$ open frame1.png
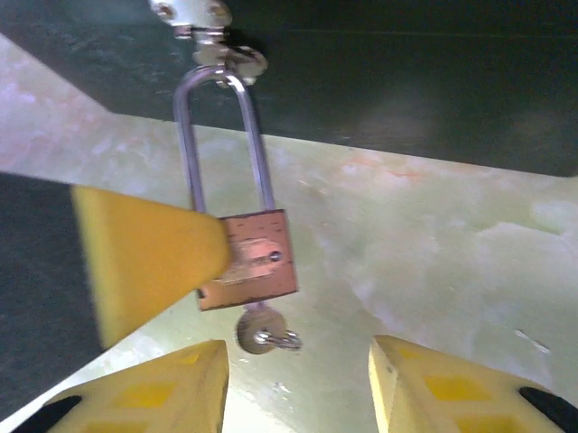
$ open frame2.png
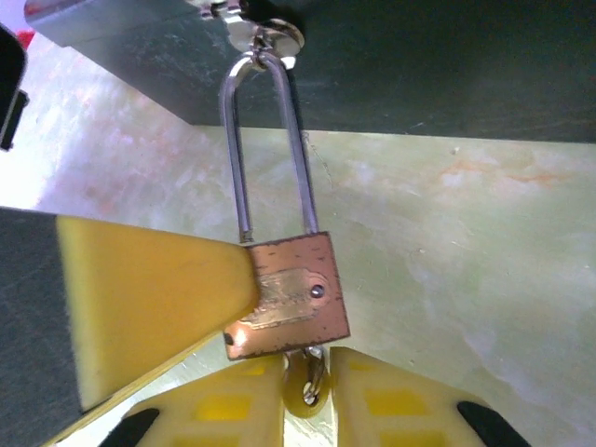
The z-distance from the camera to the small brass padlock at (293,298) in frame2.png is 0.083 m.
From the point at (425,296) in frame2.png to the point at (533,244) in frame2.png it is 0.033 m.
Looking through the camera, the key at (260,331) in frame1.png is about 0.106 m away.
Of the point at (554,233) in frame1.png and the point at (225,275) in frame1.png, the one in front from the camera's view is the point at (225,275) in frame1.png.
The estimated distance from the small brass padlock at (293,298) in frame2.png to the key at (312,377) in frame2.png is 0.023 m.
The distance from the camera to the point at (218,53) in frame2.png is 0.120 m.
